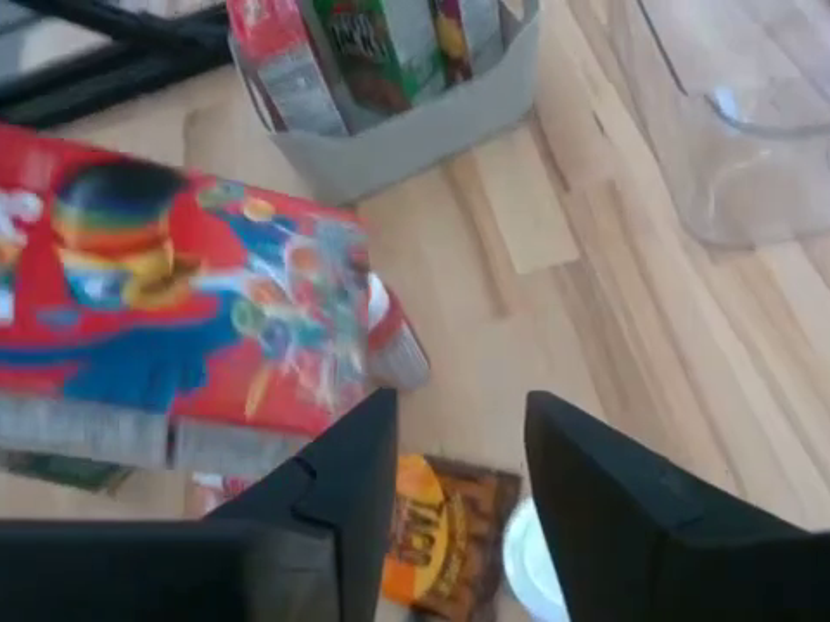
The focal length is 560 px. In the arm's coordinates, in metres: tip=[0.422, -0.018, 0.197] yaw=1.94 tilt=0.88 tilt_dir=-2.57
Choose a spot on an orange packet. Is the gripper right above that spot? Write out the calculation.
Orange packet: at (433, 517)
Where the gripper would land: (533, 541)
Offset right in the picture ~ -0.051 m
Offset up in the picture ~ 0.012 m
Picture right, in the arm's axes = (cos(yaw), sin(yaw)) = (cos(1.94), sin(1.94)) = (-0.361, 0.933)
Picture up, in the arm's axes = (-sin(yaw), cos(yaw)) = (-0.933, -0.361)
Move = offset right * picture right + offset up * picture up = -0.051 * (-0.361, 0.933) + 0.012 * (-0.933, -0.361) = (0.007, -0.052) m
Goal = tip + move = (0.422, -0.018) + (0.007, -0.052) = (0.429, -0.070) m
Distance to move = sqrt(0.007**2 + (-0.052)**2) = 0.052 m
Lined up (within 0.02 m)? 0.052 >= 0.02, so no
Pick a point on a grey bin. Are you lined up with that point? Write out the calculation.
Grey bin: at (388, 140)
Where the gripper would land: (533, 541)
Offset right in the picture ~ -0.072 m
Offset up in the picture ~ 0.249 m
Picture right, in the arm's axes = (cos(yaw), sin(yaw)) = (cos(1.94), sin(1.94)) = (-0.361, 0.933)
Picture up, in the arm's axes = (-sin(yaw), cos(yaw)) = (-0.933, -0.361)
Move = offset right * picture right + offset up * picture up = -0.072 * (-0.361, 0.933) + 0.249 * (-0.933, -0.361) = (-0.206, -0.157) m
Goal = tip + move = (0.422, -0.018) + (-0.206, -0.157) = (0.216, -0.175) m
Distance to move = sqrt((-0.206)**2 + (-0.157)**2) = 0.259 m
Lined up (within 0.02 m)? 0.259 >= 0.02, so no
